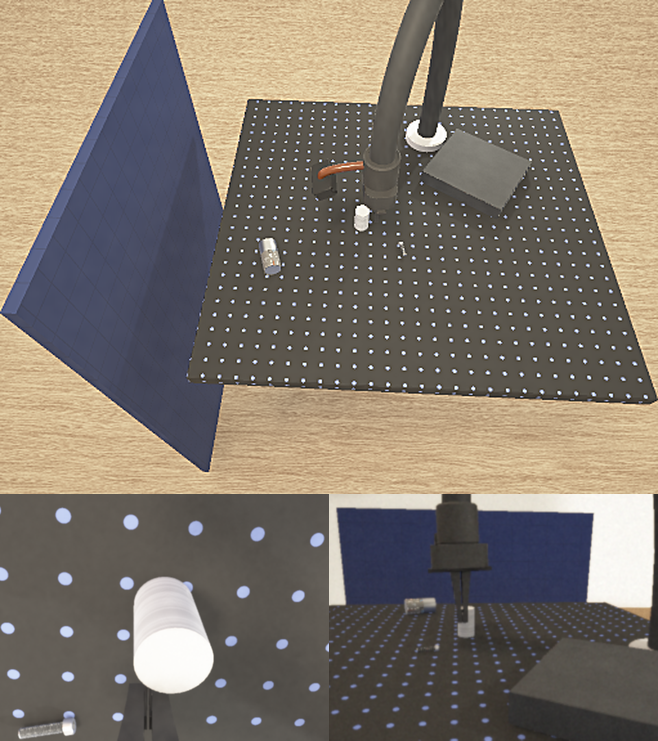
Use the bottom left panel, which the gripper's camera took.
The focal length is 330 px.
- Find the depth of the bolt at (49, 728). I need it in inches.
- 7.1 inches.
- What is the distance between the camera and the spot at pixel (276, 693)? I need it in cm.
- 18.9 centimeters.
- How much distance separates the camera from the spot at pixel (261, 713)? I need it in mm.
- 196 millimeters.
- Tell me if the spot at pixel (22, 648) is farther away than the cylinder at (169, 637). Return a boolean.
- True
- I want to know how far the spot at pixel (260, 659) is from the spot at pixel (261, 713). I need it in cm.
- 4.0 centimeters.
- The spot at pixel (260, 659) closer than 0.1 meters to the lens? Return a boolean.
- False
